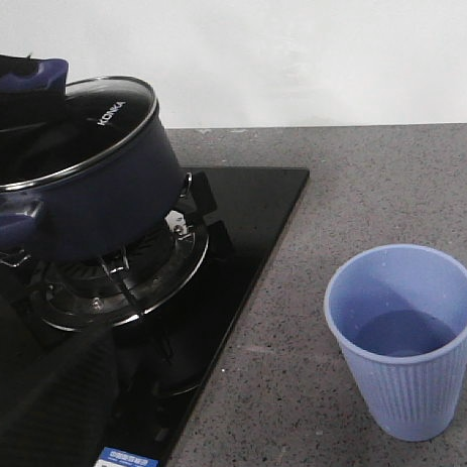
end effector tip to the light blue ribbed cup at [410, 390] distance = 164 mm
